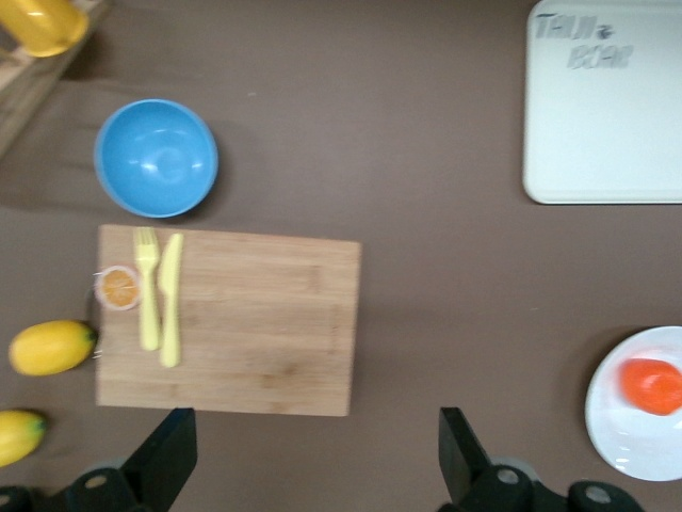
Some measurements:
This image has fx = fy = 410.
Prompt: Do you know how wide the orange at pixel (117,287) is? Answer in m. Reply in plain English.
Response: About 0.053 m, judging by the image.

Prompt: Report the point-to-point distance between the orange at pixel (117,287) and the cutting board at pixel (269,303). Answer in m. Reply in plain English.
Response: They're about 0.191 m apart.

